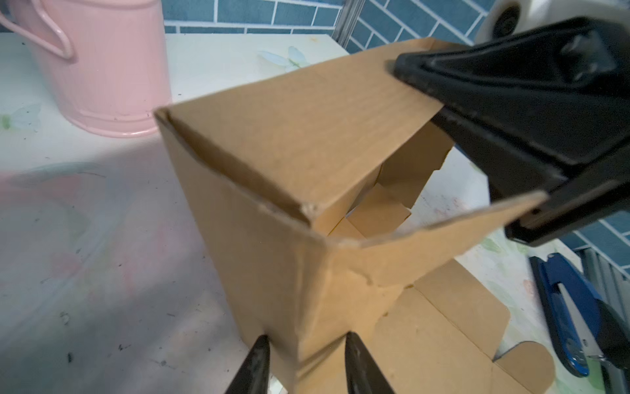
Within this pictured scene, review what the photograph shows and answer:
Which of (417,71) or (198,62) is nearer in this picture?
(417,71)

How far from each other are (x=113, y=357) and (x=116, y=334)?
0.01 metres

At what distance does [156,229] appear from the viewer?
18.0 cm

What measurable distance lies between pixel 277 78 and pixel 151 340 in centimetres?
16.5

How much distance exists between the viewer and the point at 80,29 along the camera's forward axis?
0.470ft

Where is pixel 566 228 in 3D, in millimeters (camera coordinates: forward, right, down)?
(104, 123, 5)

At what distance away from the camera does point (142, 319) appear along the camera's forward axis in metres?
0.15

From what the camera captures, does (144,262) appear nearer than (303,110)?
No

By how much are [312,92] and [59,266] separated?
195 millimetres

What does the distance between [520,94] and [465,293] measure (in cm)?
24.1

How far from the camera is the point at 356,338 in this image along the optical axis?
0.289 ft

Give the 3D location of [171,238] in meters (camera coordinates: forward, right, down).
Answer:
(0.180, -0.110, 0.018)

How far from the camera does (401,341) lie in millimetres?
204

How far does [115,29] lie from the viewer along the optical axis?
0.499ft

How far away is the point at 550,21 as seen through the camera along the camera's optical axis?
126 mm

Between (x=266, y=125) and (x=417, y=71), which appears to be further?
(x=417, y=71)

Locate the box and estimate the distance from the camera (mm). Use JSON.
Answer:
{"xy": [307, 153], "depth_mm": 54}

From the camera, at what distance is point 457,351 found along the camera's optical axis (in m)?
0.22
